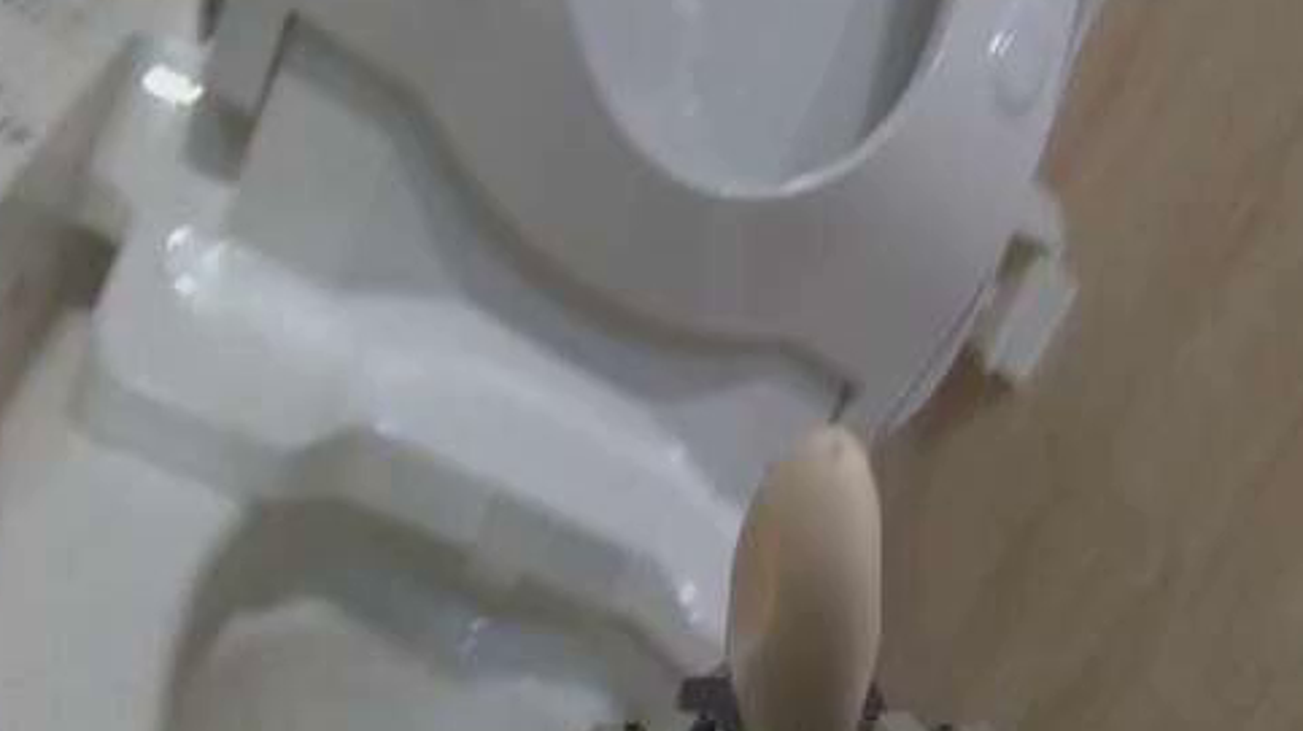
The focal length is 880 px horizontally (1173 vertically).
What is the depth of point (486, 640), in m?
0.482
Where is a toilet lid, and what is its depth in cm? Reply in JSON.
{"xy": [732, 28], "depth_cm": 46.3}
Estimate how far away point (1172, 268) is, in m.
0.735
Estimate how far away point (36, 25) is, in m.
0.340
